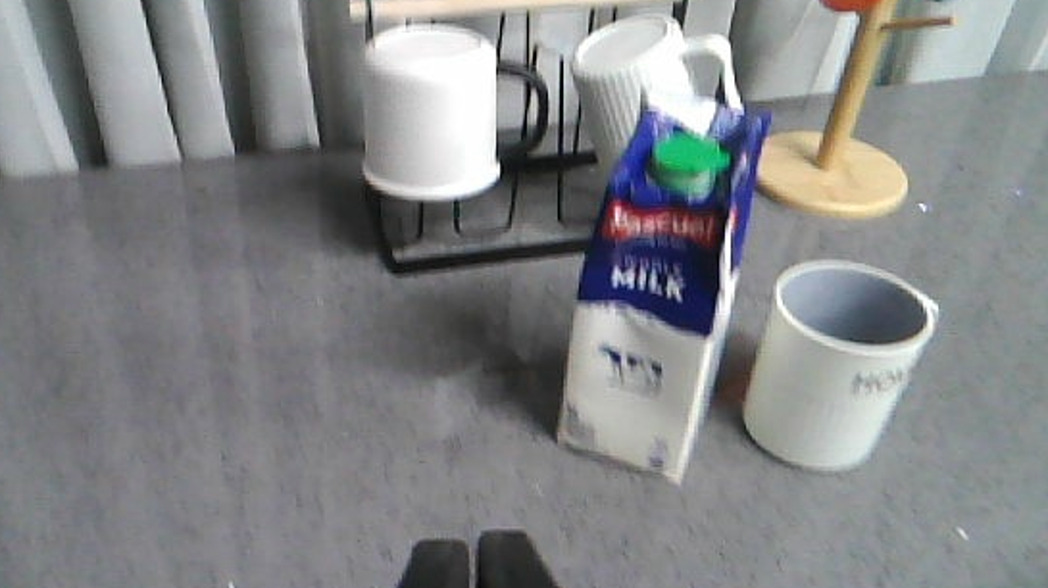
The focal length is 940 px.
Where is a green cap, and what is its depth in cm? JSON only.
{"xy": [691, 160], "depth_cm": 43.4}
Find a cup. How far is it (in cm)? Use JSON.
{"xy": [856, 319], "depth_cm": 56.1}
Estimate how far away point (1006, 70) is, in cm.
98.3
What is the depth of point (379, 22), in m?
0.641
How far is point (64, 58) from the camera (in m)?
0.742
